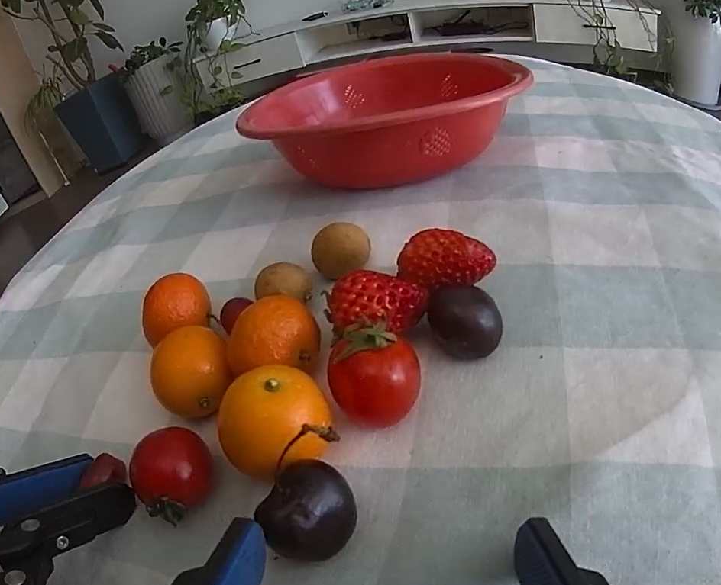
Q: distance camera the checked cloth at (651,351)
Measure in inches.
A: 6 in
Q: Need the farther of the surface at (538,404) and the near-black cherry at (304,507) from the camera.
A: the surface at (538,404)
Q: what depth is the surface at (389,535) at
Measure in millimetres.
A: 126 mm
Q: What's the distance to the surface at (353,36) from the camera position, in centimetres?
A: 209 cm
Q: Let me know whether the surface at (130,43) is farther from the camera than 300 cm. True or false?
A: false
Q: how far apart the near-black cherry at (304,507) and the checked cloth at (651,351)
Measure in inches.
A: 6 in
